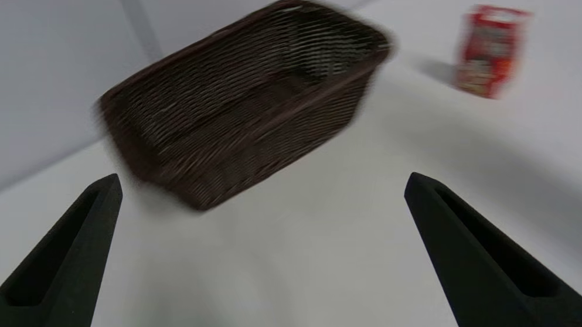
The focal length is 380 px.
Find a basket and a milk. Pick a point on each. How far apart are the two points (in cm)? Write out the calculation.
Basket: pixel (240, 104), depth ≈ 52.7 cm
Milk: pixel (489, 51), depth ≈ 39.3 cm
Gap across the image ≈ 26.2 cm
Depth gap = 52.7 − 39.3 = 13.4 cm
Total distance = √(gap across the image² + depth gap²) = √(26.2² + 13.4²) = 29.4 cm
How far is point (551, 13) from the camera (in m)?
0.486
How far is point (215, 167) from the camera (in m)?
0.361
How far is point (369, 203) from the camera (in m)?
0.375
